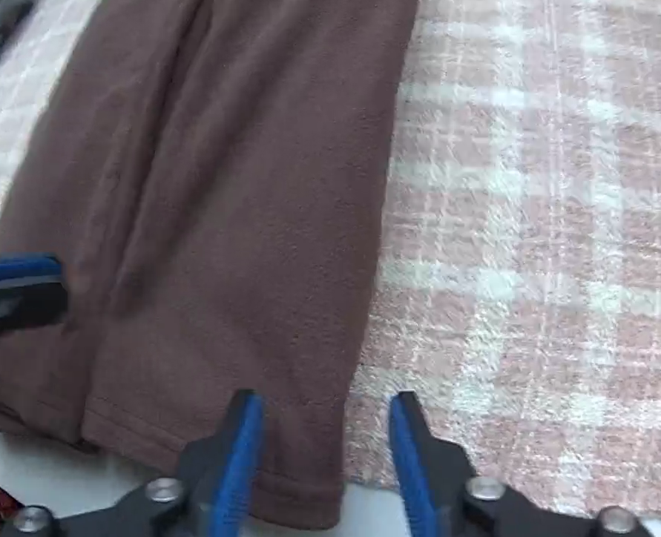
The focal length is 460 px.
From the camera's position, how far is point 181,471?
0.086 m

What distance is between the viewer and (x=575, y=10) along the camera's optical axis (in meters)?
0.161

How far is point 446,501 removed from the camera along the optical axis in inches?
2.94

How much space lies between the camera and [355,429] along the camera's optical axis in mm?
139

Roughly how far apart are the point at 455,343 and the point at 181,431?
91 millimetres

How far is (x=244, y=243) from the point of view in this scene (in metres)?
0.144

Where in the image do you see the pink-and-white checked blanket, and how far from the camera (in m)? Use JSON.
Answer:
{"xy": [619, 235], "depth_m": 0.132}

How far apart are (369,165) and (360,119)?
1.7cm

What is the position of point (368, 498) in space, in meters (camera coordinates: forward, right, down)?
(0.132, 0.012, 0.073)

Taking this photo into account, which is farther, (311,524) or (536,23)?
(536,23)

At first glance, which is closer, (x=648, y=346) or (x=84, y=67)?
(x=648, y=346)

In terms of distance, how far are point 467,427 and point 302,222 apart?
0.265ft

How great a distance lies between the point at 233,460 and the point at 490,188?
0.385 ft

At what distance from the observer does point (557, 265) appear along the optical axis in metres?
0.136

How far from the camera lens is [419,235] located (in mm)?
150

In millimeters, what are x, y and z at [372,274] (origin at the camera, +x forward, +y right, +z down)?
(138, 13, 2)

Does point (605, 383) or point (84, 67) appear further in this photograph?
point (84, 67)

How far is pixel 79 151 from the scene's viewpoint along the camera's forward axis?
18.1 cm
